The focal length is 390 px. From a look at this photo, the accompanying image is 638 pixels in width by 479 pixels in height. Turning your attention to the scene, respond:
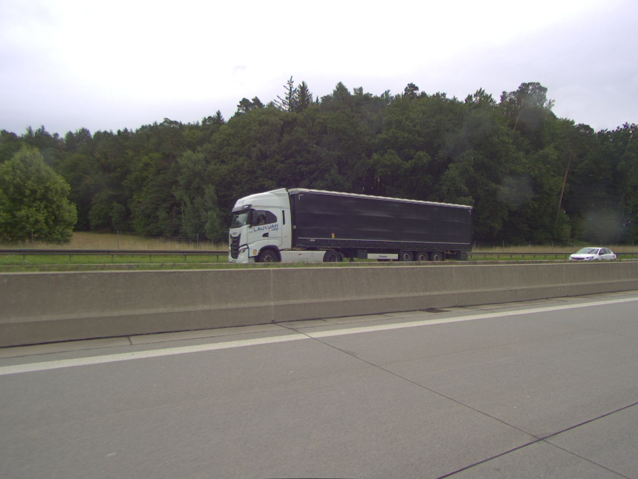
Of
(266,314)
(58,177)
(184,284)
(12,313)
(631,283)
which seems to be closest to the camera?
(12,313)

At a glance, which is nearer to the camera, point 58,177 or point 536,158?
point 58,177

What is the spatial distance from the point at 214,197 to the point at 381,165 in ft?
111

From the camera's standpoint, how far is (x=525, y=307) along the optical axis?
30.3 feet

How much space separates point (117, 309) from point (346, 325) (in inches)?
147

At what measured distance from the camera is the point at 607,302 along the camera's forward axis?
10.3m

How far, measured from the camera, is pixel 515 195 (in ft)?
239

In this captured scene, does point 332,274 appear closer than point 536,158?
Yes

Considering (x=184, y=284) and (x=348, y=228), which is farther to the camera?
(x=348, y=228)

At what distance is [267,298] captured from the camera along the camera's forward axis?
745 centimetres

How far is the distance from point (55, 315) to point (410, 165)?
6734 centimetres

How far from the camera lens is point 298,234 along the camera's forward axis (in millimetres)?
20606

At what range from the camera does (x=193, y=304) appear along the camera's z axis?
6706 millimetres

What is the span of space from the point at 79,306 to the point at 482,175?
71.1m

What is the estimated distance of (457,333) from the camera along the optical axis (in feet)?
21.4

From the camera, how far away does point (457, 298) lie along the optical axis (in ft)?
32.8

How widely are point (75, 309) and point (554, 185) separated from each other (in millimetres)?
86853

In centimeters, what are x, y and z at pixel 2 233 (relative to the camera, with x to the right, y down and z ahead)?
(-2290, -40, 2799)

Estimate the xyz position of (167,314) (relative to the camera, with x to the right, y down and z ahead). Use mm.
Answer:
(-2519, 1197, 6473)

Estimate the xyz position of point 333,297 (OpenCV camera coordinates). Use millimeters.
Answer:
(309, 1167, 8138)

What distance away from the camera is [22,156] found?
2832 centimetres

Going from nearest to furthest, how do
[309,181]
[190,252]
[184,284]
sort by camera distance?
[184,284] < [190,252] < [309,181]

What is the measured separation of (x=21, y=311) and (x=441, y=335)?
623 centimetres
